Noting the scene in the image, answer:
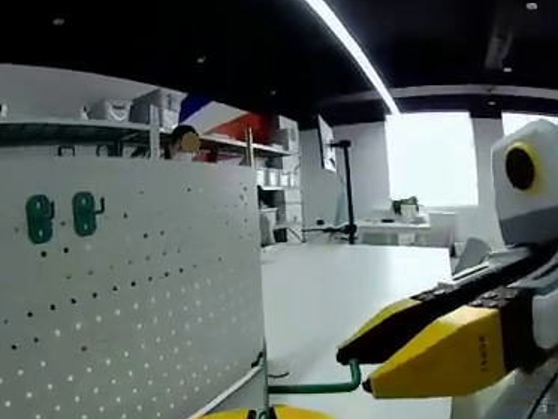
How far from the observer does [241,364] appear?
493 mm

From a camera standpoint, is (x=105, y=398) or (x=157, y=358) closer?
(x=105, y=398)

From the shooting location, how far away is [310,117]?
18.901 ft

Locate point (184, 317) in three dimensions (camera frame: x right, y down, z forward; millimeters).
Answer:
(-124, 141, 387)

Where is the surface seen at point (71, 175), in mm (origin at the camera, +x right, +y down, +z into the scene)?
(-200, -40, 260)

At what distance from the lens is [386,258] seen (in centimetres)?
155.2

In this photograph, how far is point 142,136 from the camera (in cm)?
293.6

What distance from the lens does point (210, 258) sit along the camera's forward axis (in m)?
0.439

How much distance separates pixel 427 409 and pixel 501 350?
42.0 cm

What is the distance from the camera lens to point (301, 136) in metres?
6.025

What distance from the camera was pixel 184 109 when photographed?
13.113 ft

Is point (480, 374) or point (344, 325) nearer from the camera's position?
point (480, 374)

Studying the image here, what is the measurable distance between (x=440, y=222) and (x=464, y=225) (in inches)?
75.32

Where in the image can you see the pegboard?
[27,343]

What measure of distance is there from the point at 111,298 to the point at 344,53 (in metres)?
4.160

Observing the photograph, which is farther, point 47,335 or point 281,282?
point 281,282

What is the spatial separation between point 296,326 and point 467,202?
17.577 ft

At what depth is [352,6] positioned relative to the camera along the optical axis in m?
2.643
